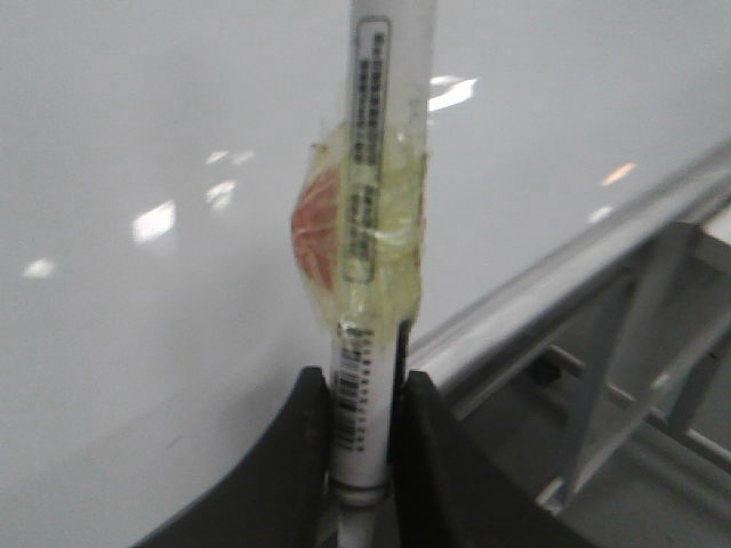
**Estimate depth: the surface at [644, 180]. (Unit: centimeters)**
27

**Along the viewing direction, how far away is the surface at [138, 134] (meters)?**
0.15

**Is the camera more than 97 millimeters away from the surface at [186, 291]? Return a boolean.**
true

